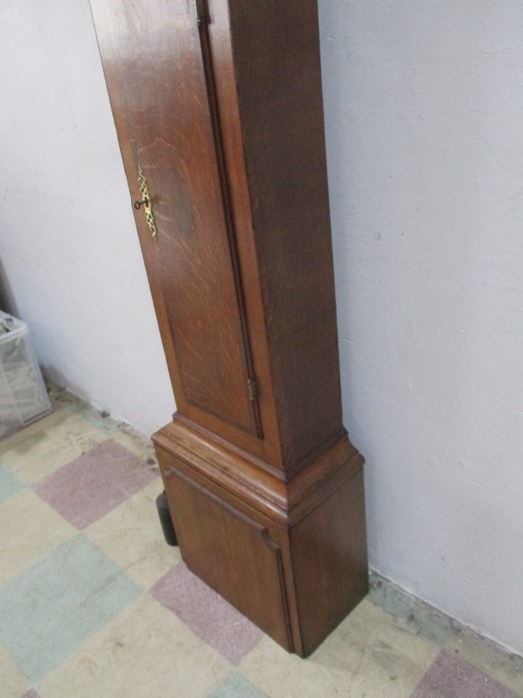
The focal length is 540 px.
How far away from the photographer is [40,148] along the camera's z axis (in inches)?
66.5

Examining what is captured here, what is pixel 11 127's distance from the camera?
176 cm

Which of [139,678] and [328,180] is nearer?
[328,180]

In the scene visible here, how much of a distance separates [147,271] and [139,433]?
3.46 feet

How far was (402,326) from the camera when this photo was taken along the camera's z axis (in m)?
1.01

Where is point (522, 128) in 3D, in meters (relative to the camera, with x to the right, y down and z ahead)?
(0.36, -0.30, 0.75)

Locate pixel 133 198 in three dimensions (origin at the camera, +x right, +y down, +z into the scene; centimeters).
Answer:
(-24, -29, 104)

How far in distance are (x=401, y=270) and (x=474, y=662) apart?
0.85 m

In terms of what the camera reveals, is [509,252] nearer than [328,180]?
Yes

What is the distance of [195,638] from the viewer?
128 cm

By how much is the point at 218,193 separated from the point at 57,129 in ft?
3.25

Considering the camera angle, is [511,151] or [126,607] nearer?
[511,151]

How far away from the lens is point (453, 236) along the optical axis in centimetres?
87

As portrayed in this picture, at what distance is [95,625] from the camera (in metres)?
1.35

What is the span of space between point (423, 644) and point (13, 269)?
202 cm

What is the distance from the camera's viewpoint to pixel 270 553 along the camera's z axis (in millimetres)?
1095

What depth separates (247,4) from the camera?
2.35 feet

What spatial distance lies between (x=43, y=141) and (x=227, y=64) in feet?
3.73

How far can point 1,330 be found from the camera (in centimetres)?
213

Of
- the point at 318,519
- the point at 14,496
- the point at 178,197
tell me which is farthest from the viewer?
the point at 14,496

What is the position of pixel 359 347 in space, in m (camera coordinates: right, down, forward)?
(0.20, 0.00, 1.10)

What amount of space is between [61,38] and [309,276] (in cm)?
101

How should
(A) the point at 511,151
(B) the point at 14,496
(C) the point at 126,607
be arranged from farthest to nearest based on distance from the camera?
1. (B) the point at 14,496
2. (C) the point at 126,607
3. (A) the point at 511,151
